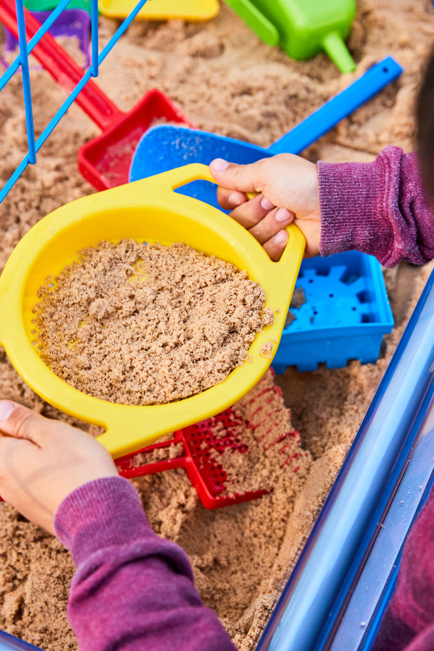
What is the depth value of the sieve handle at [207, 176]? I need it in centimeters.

50.5 cm, roughly.

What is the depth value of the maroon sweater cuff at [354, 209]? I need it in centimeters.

49.6 cm, roughly.

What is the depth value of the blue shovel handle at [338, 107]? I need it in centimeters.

64.2 cm, roughly.

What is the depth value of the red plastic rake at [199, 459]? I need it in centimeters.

52.4 cm, roughly.

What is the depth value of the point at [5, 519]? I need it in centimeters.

48.9 cm, roughly.

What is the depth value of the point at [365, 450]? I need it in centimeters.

43.4 cm, roughly.

